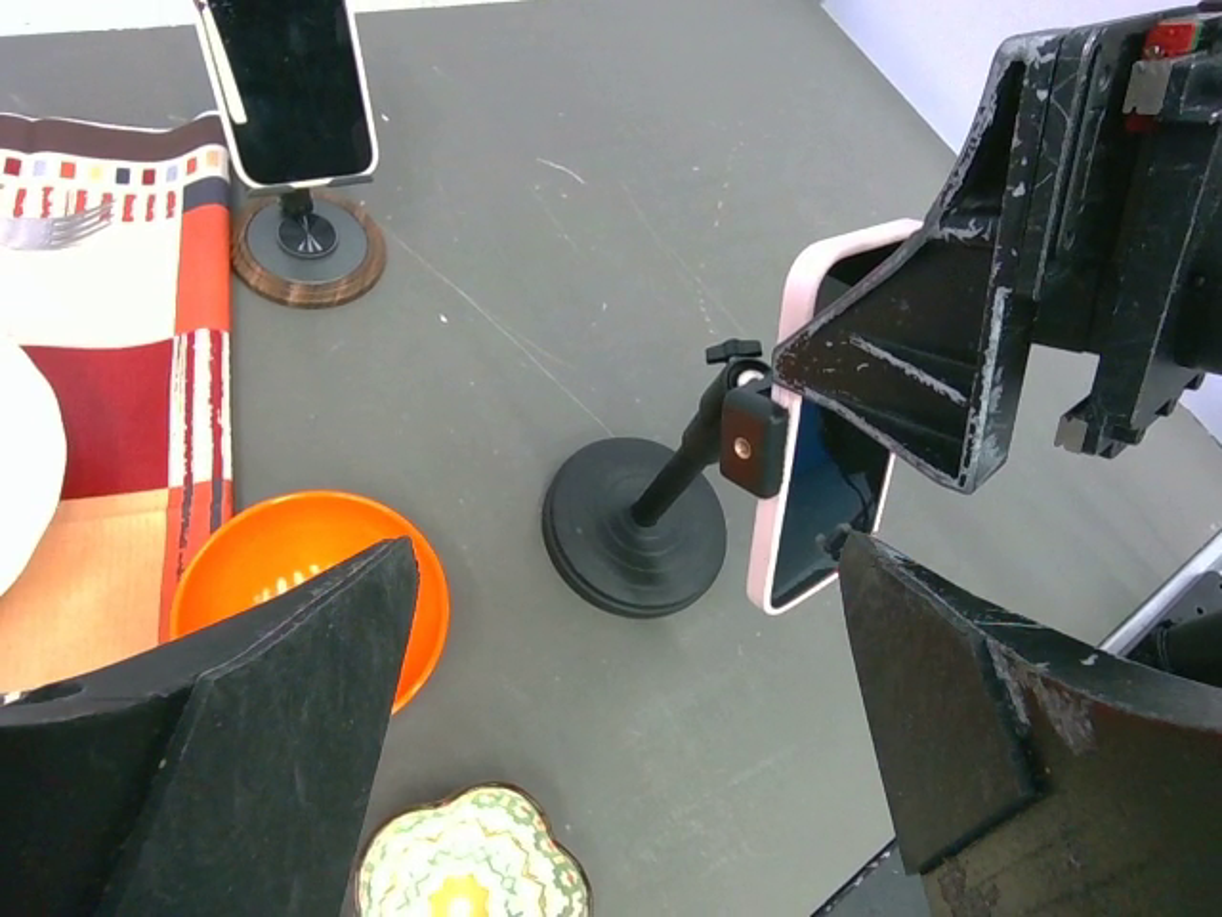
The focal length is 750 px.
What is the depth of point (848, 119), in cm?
73.4
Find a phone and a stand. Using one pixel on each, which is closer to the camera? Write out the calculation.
Phone: at (287, 65), depth ≈ 37.9 cm
Stand: at (308, 253), depth ≈ 46.0 cm
Depths: 37.9 < 46.0
Closer: phone
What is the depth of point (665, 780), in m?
0.387
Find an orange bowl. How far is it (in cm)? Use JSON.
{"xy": [294, 535], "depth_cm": 35.0}
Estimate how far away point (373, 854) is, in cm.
30.4
